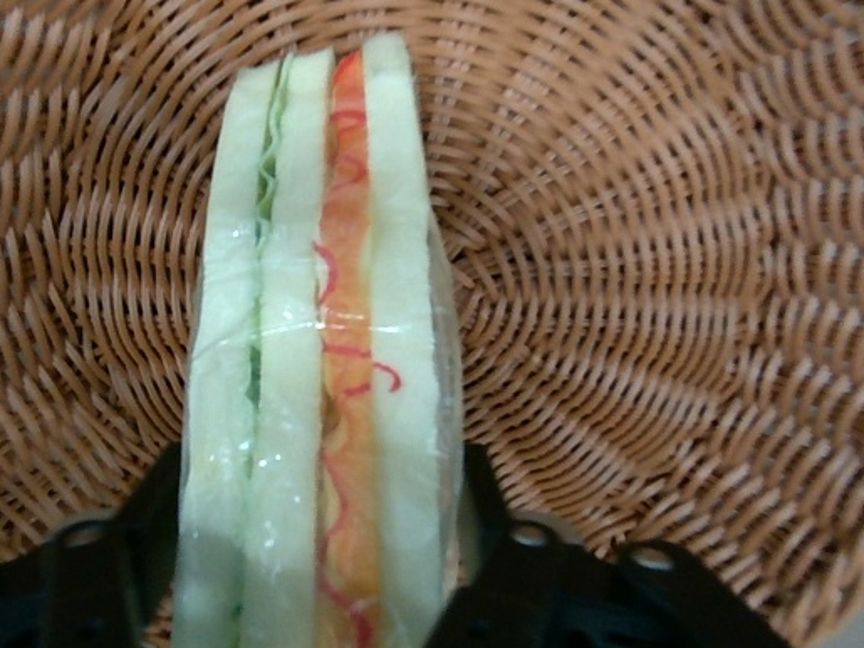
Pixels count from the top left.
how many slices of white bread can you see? there are three slices of white bread.
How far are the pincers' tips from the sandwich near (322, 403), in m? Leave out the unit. 0.047
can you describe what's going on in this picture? a sandwich in clear plastic wrap is held between two black gripper fingers. it has a green layer and an orange layer with thin red strands in it. behind it is a brown woven wicker basket.
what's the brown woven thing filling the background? a wicker basket
